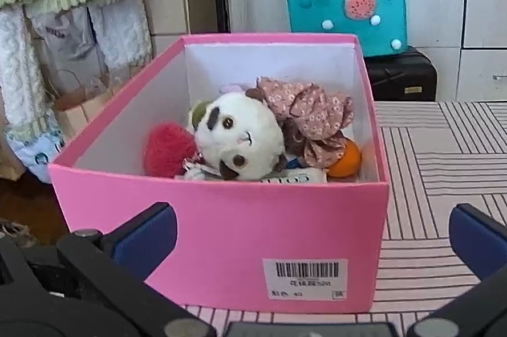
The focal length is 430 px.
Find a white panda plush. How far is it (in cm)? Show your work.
Location: (238, 133)
Opposite edges: (202, 156), (276, 120)
Span in the image = sqrt((276 - 202)**2 + (156 - 120)**2) = 82 px
True span ~ 6.9 cm
Depth = focal length * true span / span in the image = 430 * 6.9 / 82 = 36.2 cm
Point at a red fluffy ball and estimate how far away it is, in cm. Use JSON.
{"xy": [168, 146], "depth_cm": 37.9}
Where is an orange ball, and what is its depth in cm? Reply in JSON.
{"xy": [349, 164], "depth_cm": 38.4}
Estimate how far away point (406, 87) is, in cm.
108.3
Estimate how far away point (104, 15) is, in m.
1.213
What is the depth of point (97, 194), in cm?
22.5
